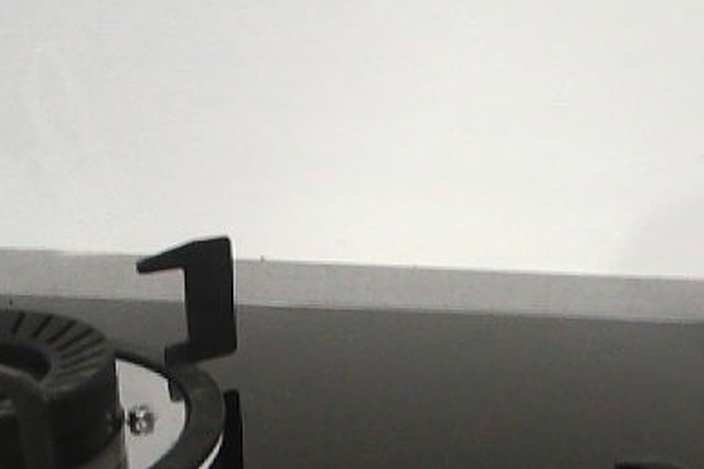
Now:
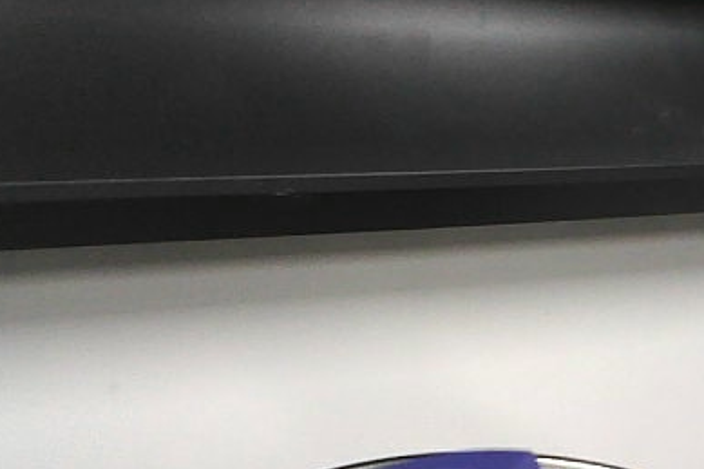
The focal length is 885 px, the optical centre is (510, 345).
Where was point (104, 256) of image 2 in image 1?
out of view
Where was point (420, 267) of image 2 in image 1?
out of view
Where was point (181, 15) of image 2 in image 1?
out of view
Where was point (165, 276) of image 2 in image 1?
out of view
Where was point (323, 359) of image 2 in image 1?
out of view
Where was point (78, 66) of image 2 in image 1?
out of view
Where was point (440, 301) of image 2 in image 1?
out of view
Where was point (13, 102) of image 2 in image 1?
out of view
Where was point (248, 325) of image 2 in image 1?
out of view
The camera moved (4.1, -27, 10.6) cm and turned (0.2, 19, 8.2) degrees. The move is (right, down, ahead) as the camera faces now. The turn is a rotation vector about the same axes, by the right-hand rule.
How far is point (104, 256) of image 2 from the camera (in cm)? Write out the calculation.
Same point in image 1: out of view, so can't triangulate
Depth by eye ≈ 35.4 cm
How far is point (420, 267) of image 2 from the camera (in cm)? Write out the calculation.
Same point in image 1: out of view, so can't triangulate
Depth by eye ≈ 41.0 cm
